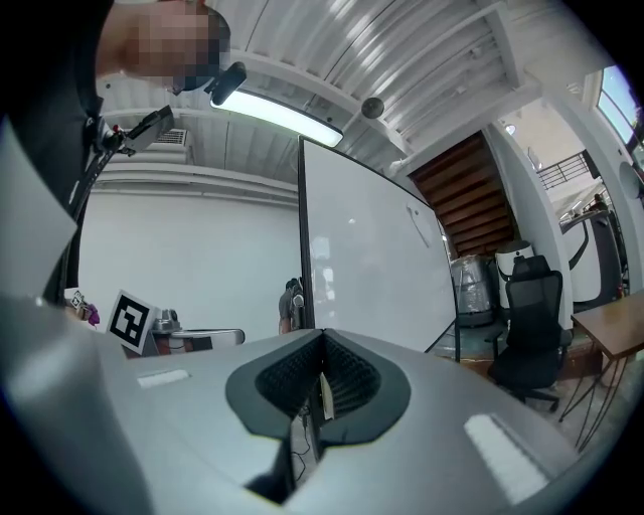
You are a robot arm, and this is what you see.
Input: Which of the whiteboard near (371, 250) and the spot at pixel (427, 245) is the camera farther from?
Output: spot at pixel (427, 245)
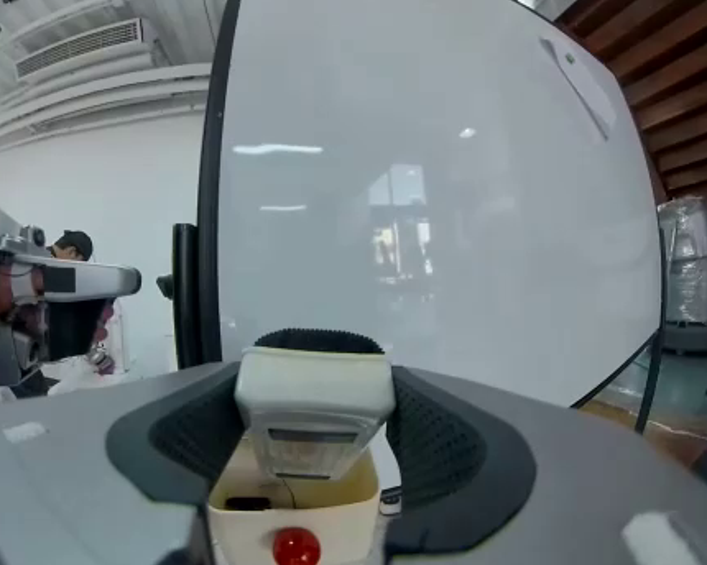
Input: Which of the spot at pixel (203, 73) and the eraser near (314, 409) is the camera farther from?
Output: spot at pixel (203, 73)
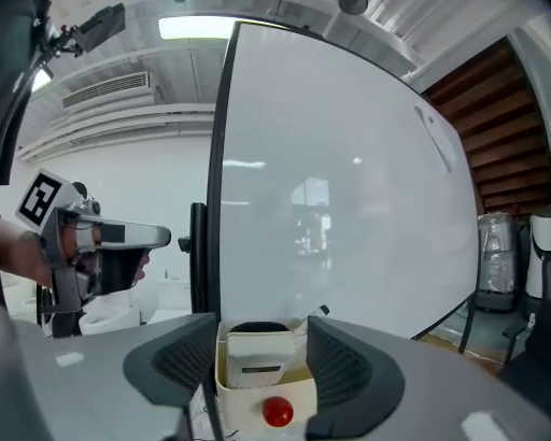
Input: Which of the spot at pixel (333, 313) and the spot at pixel (286, 96) is the camera farther from?
Output: spot at pixel (286, 96)
